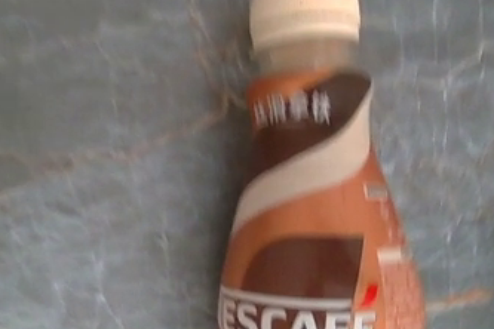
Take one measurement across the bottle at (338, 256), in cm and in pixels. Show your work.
Real size ~ 5.0 cm
Opposite edges: (226, 261), (409, 254)
Apparent size = sqrt((409 - 226)**2 + (261 - 254)**2) = 183 px
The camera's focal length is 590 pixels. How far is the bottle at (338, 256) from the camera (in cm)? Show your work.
Depth = focal length * real size / apparent size = 590 * 5.0 / 183 = 16.1 cm
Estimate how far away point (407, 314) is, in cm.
15.4
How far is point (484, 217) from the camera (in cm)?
22.7
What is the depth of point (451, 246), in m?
0.22
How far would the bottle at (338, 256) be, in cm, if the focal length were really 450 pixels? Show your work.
Depth = focal length * real size / apparent size = 450 * 5.0 / 183 = 12.3 cm
